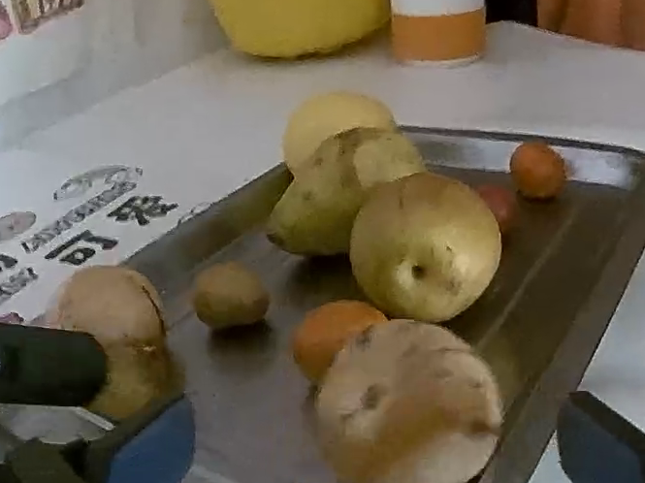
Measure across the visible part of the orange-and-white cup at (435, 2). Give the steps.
Actual size ~ 7.6 cm
Endpoints: (391, 2), (484, 2)
Size in pixels = 484 - 391 = 93 px
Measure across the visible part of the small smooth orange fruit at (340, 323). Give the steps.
Actual size ~ 3.0 cm
Endpoints: (297, 363), (364, 302)
Size in pixels = sqrt((364 - 297)**2 + (363 - 302)**2) = 91 px
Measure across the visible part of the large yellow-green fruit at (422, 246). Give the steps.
Actual size ~ 5.4 cm
Endpoints: (351, 236), (500, 257)
Size in pixels = sqrt((500 - 351)**2 + (257 - 236)**2) = 150 px
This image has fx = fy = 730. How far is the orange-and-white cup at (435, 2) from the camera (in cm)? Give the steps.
Distance = focal length * actual size / size in pixels = 730 * 7.6 / 93 = 59.7 cm
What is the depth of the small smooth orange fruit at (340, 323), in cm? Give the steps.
Distance = focal length * actual size / size in pixels = 730 * 3.0 / 91 = 24.1 cm
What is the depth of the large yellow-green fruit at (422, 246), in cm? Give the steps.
Distance = focal length * actual size / size in pixels = 730 * 5.4 / 150 = 26.3 cm
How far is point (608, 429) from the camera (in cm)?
11.0
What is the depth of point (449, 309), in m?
0.247
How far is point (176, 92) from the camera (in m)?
0.591
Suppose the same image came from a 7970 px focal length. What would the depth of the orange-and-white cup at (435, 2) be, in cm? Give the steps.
Distance = focal length * actual size / size in pixels = 7970 * 7.6 / 93 = 651.3 cm
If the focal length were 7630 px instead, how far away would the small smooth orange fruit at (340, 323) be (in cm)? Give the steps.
Distance = focal length * actual size / size in pixels = 7630 * 3.0 / 91 = 251.5 cm
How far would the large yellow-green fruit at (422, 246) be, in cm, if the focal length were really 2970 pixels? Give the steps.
Distance = focal length * actual size / size in pixels = 2970 * 5.4 / 150 = 106.9 cm
